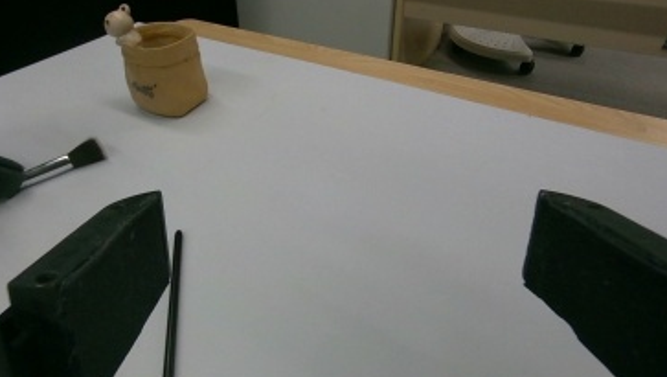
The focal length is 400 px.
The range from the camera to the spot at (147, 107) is 40 centimetres.
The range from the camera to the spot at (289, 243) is 28 centimetres.
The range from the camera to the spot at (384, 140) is 38 centimetres.
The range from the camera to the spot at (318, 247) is 28 centimetres.
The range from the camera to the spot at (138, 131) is 39 centimetres.
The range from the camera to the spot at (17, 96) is 45 centimetres.
